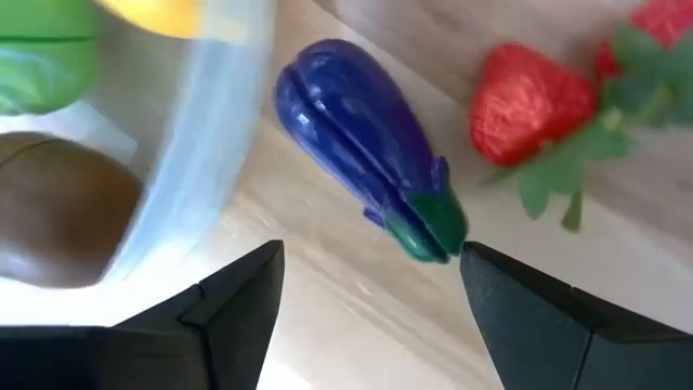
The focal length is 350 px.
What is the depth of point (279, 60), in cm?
12.4
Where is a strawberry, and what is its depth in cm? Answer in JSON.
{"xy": [535, 98], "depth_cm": 8.3}
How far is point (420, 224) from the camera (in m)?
0.099
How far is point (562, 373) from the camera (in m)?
0.066
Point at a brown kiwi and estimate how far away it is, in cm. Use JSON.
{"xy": [70, 191], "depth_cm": 11.1}
